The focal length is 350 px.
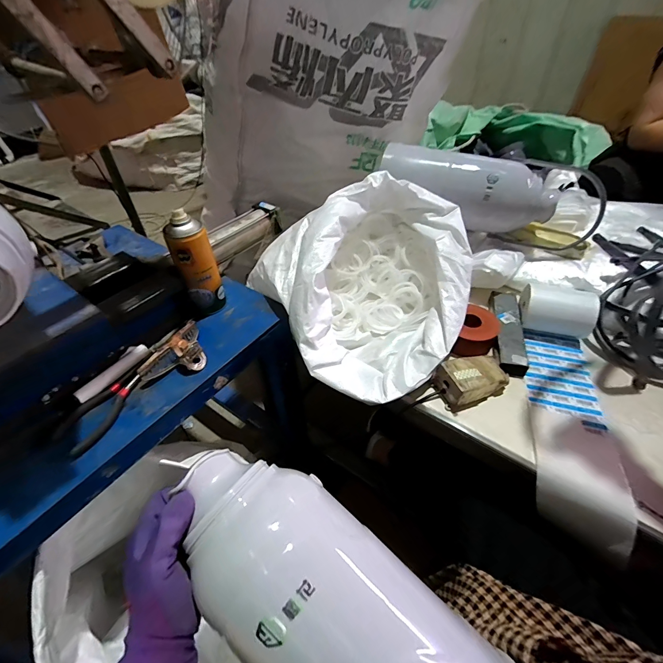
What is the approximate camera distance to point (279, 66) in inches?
28.04

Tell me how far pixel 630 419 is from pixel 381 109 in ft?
2.49

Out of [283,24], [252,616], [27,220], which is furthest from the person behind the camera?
[27,220]

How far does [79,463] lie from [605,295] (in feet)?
2.93

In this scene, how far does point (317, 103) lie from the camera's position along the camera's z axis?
2.476 feet

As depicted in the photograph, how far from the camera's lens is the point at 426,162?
2.411ft

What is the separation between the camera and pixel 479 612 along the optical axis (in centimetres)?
44.9

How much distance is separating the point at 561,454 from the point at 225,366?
1.671ft

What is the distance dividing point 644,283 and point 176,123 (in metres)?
2.56

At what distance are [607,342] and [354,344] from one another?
0.45 m

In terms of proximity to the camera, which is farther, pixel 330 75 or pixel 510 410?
pixel 330 75

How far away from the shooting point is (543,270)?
719mm

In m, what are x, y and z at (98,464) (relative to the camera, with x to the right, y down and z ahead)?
(-0.303, 0.173, 0.453)

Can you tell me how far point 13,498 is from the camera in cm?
41.3

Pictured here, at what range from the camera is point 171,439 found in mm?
1085

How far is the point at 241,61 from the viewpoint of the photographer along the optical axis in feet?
2.44

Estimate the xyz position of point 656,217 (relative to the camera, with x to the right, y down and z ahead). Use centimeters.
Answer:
(78.8, -27.7, 84.6)

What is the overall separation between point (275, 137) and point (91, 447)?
724mm

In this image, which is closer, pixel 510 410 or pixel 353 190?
pixel 510 410

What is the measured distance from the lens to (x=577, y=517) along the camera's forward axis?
47.6 cm

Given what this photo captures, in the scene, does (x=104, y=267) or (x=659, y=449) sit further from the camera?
(x=104, y=267)

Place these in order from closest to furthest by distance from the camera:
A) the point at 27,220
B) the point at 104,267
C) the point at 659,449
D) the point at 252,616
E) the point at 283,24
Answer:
1. the point at 252,616
2. the point at 659,449
3. the point at 104,267
4. the point at 283,24
5. the point at 27,220

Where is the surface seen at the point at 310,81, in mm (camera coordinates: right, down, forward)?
(-43, -517, 720)
